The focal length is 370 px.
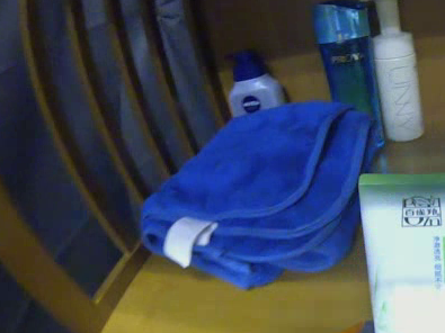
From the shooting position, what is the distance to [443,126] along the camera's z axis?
1.142 feet

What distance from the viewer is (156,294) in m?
0.284

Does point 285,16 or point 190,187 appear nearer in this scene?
point 190,187

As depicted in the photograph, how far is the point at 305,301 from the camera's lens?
21.4cm

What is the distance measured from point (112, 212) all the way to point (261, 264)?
5.93 inches

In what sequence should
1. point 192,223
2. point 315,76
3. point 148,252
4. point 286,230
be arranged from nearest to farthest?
1. point 286,230
2. point 192,223
3. point 148,252
4. point 315,76

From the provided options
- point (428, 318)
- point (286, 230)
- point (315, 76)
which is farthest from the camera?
point (315, 76)

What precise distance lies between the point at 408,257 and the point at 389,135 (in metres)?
0.295

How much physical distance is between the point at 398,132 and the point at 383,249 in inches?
11.38

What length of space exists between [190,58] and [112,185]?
19.5cm

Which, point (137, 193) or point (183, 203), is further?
point (137, 193)

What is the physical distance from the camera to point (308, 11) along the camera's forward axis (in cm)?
37.4

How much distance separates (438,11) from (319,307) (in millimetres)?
341

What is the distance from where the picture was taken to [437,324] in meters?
0.094

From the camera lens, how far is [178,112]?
40.4 centimetres

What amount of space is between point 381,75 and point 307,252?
0.719 ft

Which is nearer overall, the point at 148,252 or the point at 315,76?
the point at 148,252

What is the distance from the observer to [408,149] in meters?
0.333

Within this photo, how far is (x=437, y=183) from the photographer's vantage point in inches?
3.68

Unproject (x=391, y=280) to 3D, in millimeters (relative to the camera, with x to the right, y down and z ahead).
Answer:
(51, 42, 102)

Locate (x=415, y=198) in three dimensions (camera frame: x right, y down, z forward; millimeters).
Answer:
(56, 11, 97)

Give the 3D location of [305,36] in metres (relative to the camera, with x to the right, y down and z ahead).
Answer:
(0.080, -0.167, 0.391)

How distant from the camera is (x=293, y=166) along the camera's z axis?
0.253 meters
